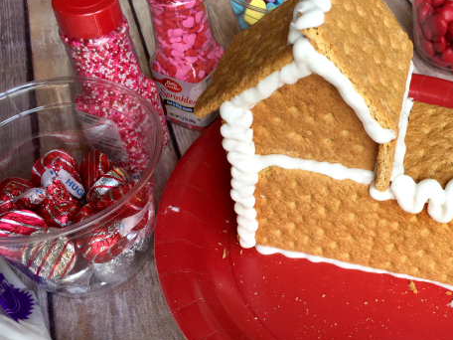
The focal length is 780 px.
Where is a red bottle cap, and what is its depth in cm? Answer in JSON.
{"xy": [86, 10], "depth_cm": 38.2}
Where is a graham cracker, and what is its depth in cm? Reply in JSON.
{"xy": [373, 231], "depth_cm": 38.8}
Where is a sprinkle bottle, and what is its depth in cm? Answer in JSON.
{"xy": [103, 50], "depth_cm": 40.1}
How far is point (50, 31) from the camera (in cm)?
53.7
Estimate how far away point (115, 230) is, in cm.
37.7
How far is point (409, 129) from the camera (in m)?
0.386
